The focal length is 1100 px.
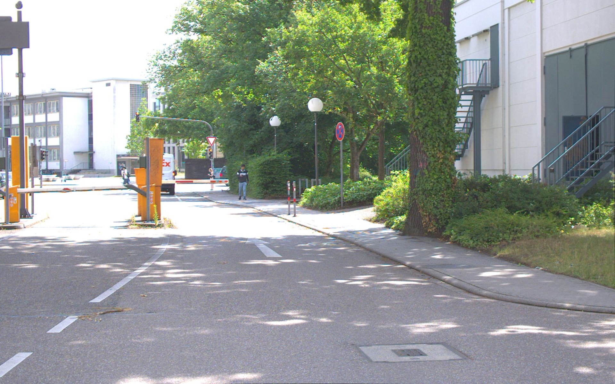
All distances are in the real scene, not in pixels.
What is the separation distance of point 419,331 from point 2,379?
3.81 meters

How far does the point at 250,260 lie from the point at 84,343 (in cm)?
758

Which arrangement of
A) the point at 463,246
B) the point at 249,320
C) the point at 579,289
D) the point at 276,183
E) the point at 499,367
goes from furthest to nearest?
1. the point at 276,183
2. the point at 463,246
3. the point at 579,289
4. the point at 249,320
5. the point at 499,367

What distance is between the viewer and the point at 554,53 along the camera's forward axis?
3549 centimetres

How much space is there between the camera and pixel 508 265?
620 inches

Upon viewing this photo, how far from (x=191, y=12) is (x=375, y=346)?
65772mm

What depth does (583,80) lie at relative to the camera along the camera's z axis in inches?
1305

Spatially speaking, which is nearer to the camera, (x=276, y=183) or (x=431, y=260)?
(x=431, y=260)

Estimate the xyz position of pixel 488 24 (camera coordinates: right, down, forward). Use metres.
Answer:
(7.01, -6.25, 42.11)

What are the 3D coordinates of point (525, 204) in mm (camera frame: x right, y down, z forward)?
(4097, 299, 20442)

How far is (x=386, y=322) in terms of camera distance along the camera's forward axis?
10298 mm

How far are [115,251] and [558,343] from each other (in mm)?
10289

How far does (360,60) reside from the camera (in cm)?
4108

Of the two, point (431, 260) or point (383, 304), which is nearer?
point (383, 304)

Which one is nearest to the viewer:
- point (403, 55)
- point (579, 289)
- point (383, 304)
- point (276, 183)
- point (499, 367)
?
point (499, 367)

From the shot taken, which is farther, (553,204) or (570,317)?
(553,204)

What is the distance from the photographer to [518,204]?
20454mm

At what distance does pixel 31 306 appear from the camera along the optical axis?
446 inches

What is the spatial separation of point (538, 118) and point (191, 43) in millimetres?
38061

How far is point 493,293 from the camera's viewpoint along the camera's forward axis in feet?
41.9

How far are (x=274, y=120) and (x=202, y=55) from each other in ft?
64.0

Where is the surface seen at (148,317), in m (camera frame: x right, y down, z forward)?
(-1.51, 1.24, 10.54)

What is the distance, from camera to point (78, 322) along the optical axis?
10257 mm
